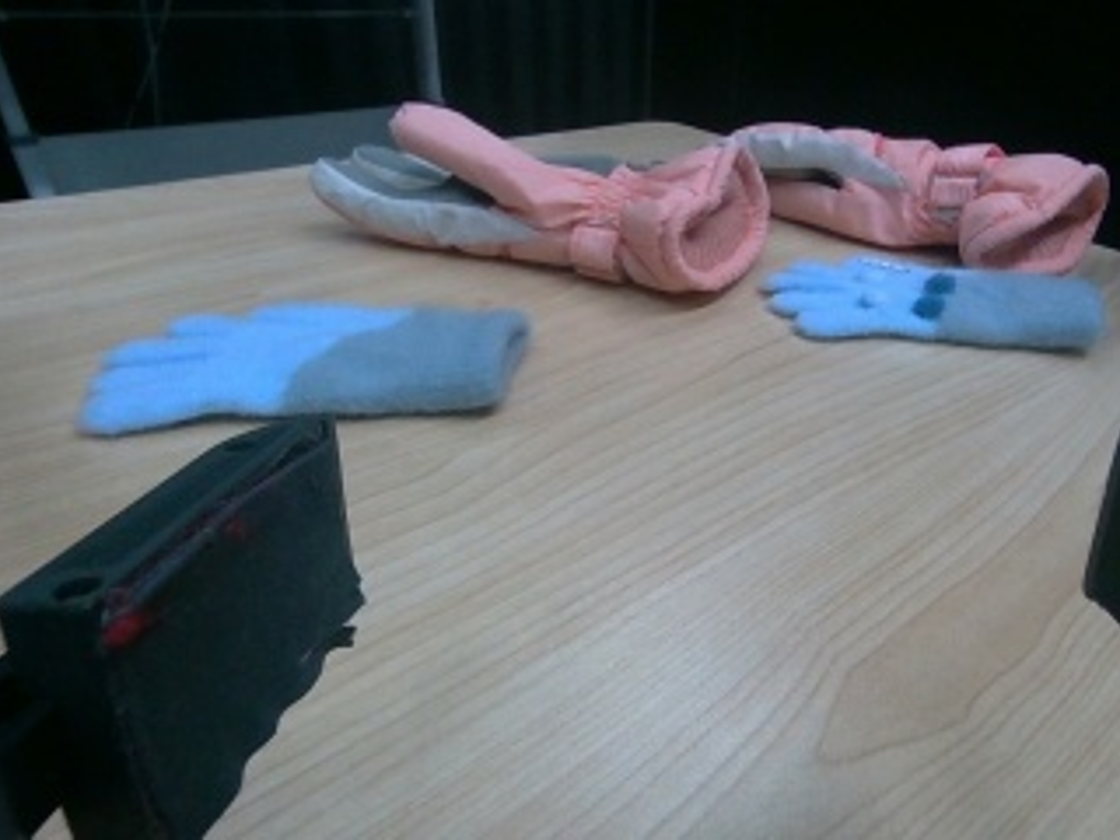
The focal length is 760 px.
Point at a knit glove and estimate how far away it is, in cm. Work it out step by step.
Pixel: (309, 365)
Opposite edges: (96, 377), (522, 349)
Span in the image = √((522 - 96)² + (377 - 349)²) = 427 px
True span ≈ 13.6 cm
Depth = focal length · true span / span in the image = 760 · 13.6 / 427 = 24.2 cm
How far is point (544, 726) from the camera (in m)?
0.149
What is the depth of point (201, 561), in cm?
6.2
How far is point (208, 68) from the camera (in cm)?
135.4
